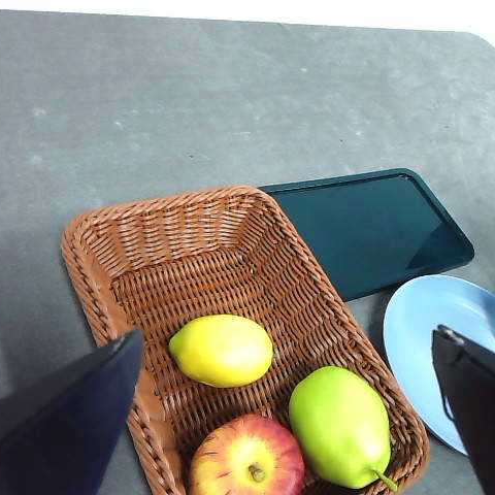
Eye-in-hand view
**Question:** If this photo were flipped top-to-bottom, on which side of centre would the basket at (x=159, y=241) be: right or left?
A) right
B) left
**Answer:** B

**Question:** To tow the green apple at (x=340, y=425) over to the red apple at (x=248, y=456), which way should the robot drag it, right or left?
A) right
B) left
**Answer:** B

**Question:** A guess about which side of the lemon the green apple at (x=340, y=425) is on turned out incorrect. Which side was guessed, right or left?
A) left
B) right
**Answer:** A

